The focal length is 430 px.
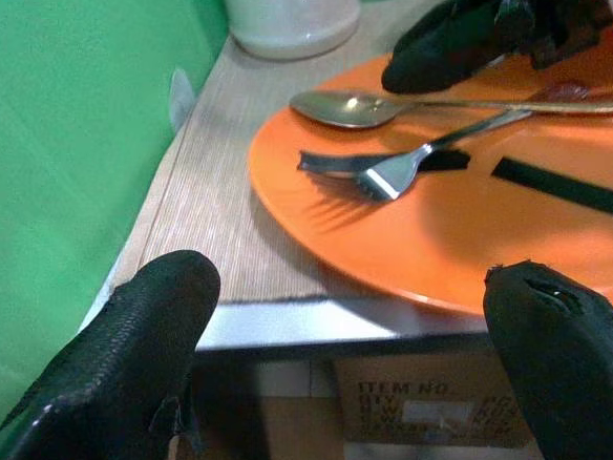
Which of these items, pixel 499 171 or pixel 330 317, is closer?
pixel 330 317

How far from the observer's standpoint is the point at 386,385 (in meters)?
0.543

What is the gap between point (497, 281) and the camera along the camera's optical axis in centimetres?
9.3

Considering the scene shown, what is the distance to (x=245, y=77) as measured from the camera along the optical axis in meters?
0.328

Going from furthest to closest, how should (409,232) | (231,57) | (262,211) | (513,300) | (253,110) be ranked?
(231,57)
(253,110)
(262,211)
(409,232)
(513,300)

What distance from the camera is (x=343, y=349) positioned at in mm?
180

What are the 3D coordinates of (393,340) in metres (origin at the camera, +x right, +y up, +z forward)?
(0.036, -0.046, 0.174)

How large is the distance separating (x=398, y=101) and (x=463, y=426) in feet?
2.017

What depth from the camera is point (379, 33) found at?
0.356 metres

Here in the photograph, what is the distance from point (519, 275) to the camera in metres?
0.087

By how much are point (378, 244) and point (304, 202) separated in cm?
4.4

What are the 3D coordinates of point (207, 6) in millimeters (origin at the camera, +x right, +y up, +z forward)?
(-78, 176, 338)

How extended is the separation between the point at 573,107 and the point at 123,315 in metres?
0.255

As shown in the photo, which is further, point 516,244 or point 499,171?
point 499,171

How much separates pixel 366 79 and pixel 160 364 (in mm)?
259

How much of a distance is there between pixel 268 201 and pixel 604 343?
6.35 inches

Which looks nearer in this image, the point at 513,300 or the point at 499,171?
the point at 513,300

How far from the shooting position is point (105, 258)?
0.217 meters

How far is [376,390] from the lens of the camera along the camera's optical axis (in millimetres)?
567

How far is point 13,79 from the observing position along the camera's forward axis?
0.170m

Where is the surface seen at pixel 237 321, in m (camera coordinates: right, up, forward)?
(-0.031, -0.041, 0.192)

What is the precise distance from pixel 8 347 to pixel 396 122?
221 millimetres

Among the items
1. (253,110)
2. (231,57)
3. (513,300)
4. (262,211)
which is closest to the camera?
(513,300)
